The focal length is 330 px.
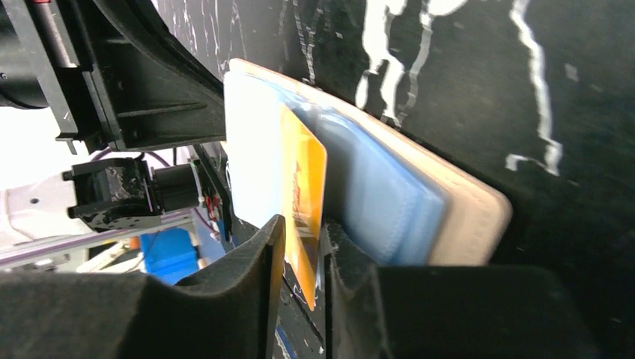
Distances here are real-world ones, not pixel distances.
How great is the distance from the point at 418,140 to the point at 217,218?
35.8cm

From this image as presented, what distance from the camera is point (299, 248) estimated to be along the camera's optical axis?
0.484ft

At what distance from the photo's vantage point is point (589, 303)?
3.2 centimetres

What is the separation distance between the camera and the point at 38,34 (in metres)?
0.15

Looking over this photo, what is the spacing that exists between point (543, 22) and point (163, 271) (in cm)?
86.3

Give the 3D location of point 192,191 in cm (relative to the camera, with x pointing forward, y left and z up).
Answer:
(42.7, 16.5, -1.1)

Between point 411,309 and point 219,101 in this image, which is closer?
point 411,309

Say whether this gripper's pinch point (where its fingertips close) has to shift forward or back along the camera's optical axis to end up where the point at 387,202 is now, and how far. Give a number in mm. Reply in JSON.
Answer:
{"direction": "back", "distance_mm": 42}

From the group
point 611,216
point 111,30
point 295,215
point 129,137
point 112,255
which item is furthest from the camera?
point 112,255

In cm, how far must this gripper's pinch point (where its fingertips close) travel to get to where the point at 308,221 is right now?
1.4

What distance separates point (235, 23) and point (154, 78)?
7.1 centimetres

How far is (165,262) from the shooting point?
2.535ft

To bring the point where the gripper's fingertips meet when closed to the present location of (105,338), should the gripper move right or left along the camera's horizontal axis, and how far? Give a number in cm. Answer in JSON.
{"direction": "left", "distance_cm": 1.6}

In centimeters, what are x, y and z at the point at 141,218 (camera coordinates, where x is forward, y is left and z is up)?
(38.9, 21.3, -4.3)

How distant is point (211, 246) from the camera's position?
59.2 cm

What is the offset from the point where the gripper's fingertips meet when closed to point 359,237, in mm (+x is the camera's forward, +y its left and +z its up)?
(-24, -24, -3)

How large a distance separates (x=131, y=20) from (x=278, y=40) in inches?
3.08

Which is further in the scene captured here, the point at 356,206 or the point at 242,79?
the point at 242,79

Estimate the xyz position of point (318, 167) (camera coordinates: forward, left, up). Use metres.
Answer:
(0.121, 0.000, 0.006)

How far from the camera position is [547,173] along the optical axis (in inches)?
2.71

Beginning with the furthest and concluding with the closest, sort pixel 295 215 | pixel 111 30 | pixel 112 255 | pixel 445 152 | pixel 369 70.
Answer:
1. pixel 112 255
2. pixel 111 30
3. pixel 295 215
4. pixel 369 70
5. pixel 445 152

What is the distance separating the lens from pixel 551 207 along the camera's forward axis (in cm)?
6.9

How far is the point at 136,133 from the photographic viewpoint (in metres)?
0.20

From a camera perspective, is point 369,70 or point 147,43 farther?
point 147,43

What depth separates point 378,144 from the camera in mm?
107

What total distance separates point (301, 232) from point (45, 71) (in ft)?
0.50

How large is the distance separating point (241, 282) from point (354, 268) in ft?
0.09
